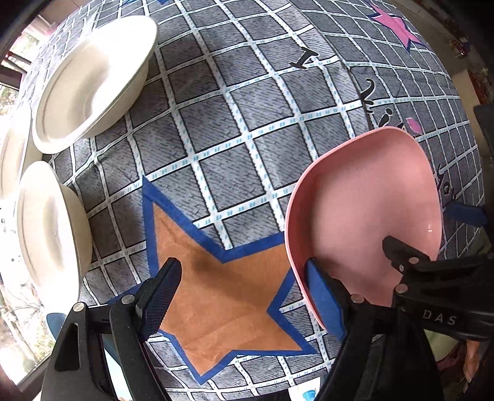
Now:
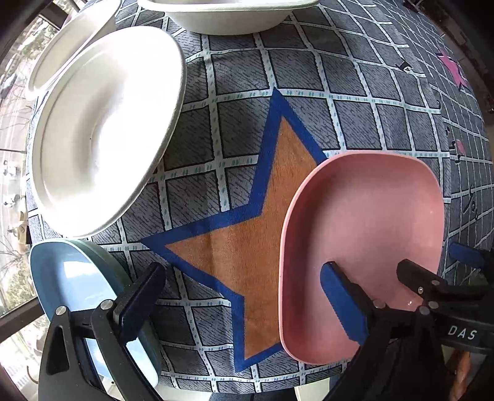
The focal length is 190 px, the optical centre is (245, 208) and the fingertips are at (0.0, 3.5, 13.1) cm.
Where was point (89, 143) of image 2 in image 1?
[56, 239]
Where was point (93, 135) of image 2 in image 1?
[56, 233]
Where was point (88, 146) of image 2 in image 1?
[56, 241]
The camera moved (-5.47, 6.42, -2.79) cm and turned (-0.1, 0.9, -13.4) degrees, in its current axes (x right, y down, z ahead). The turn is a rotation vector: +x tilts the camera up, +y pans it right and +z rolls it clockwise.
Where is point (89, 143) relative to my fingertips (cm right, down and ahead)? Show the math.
Same point in image 1: (56, 239)
Lens distortion: too large to triangulate
Estimated depth ≈ 14.5 cm
Right of the camera ≈ -17.1 cm
Down from the camera ≈ -7.1 cm
From the fingertips = (right, down, depth) - fingertips = (-17.1, -7.1, 14.5) - (0.0, 3.5, 13.1) = (-17.1, -10.6, 1.4) cm
Between the fingers? no
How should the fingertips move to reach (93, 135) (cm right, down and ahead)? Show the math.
Same point in image 1: (56, 233)
Lens distortion: too large to triangulate
Estimated depth ≈ 14.5 cm
Right of the camera ≈ -16.5 cm
Down from the camera ≈ -7.9 cm
From the fingertips = (right, down, depth) - fingertips = (-16.5, -7.9, 14.5) - (0.0, 3.5, 13.1) = (-16.5, -11.4, 1.4) cm
Between the fingers? no
